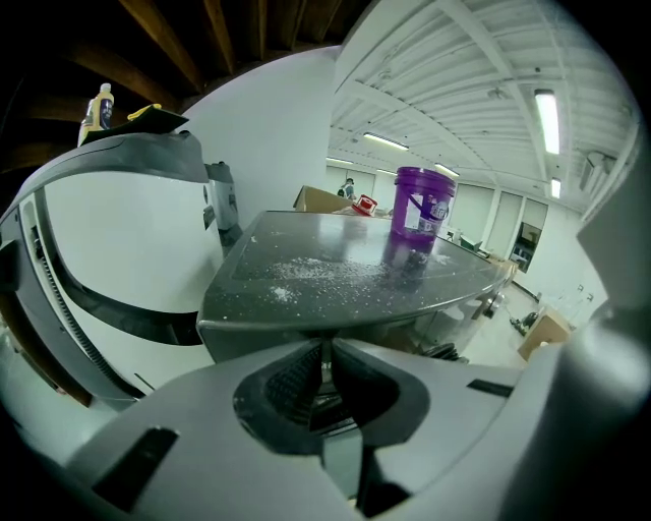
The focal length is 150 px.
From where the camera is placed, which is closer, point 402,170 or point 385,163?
point 402,170

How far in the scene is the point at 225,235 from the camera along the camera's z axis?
0.96 m

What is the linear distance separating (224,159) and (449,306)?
164.4 centimetres

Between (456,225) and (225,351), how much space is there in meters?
7.10

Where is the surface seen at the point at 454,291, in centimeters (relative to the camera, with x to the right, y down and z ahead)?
(17.2, 3.9, 16.5)

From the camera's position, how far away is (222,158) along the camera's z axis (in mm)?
1033

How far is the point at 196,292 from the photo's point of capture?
0.30m

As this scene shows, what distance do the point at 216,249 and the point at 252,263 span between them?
1.331 ft

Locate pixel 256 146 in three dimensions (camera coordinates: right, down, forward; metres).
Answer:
(-0.605, -1.042, 1.121)

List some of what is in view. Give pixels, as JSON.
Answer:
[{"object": "white machine", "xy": [121, 254]}]

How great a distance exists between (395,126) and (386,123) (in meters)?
0.23

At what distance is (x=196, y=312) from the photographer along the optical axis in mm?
290

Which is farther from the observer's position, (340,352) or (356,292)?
(356,292)

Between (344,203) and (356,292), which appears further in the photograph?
(344,203)

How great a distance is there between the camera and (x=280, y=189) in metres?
1.37

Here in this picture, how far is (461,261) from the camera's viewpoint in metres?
0.28

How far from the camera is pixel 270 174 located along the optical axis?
1278 millimetres

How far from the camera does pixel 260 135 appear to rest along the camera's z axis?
1098 mm
